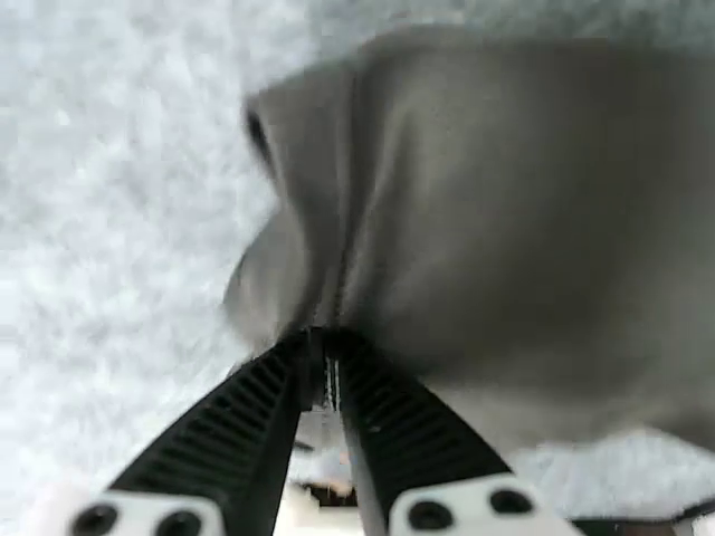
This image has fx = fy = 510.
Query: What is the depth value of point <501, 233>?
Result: 111 millimeters
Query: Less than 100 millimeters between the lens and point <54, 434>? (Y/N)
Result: N
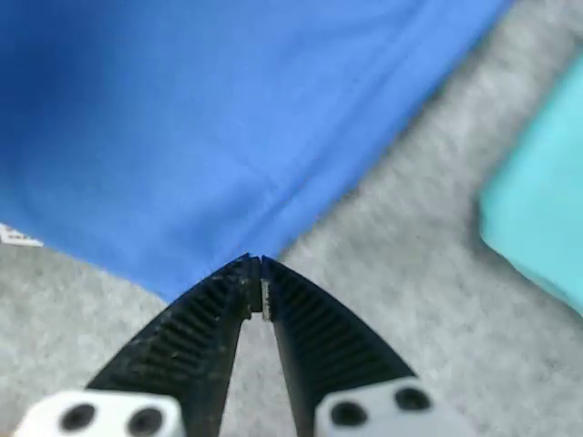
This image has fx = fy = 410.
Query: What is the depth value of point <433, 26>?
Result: 125 millimeters
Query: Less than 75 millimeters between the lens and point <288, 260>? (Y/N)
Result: N
